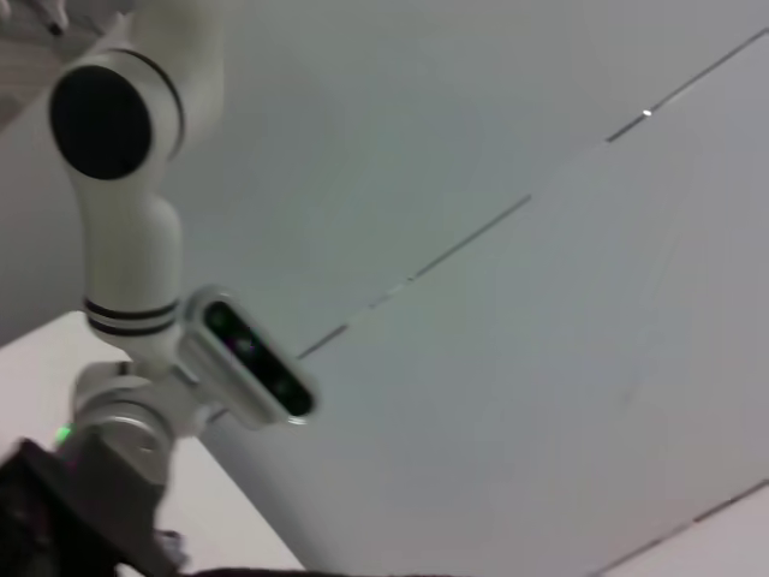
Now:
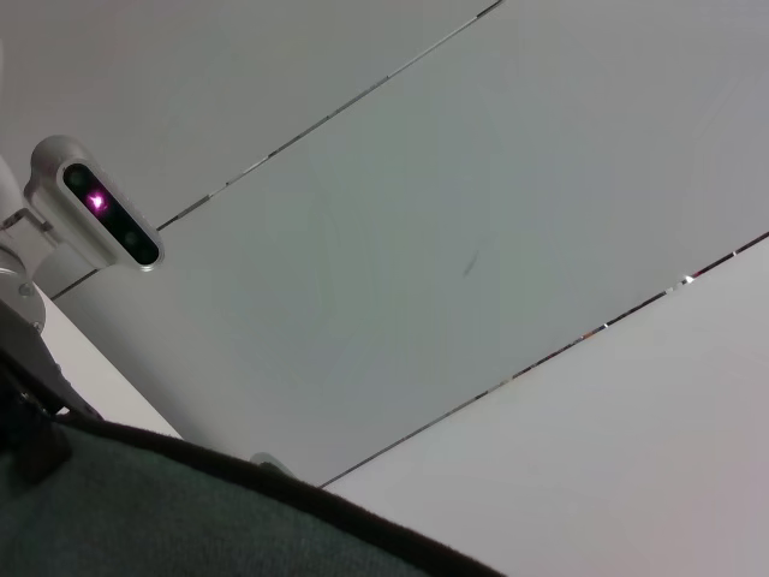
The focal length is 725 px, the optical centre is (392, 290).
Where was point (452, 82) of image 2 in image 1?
[598, 196]
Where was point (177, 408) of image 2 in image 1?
[315, 548]
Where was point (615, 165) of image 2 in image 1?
out of view
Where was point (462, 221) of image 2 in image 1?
[618, 344]
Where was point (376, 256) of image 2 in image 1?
[522, 384]
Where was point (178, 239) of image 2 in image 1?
[317, 369]
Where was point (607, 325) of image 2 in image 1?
out of view
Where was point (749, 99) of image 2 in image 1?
out of view
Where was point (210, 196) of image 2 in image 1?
[348, 324]
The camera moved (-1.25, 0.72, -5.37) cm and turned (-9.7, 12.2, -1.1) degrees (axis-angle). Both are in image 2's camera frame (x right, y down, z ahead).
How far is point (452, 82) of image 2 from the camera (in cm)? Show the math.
In image 1: (598, 196)
Lens distortion: small
With the camera's turn undone = (598, 196) rotated by (9.7, -12.2, 1.1) degrees = (445, 75)
Disparity in x = 445 - 452 = -7 px, too small to triangulate
Estimated depth ~ 83.9 cm
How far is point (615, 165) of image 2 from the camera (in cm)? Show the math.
In image 1: out of view, so can't triangulate
Estimated depth ~ 88.3 cm
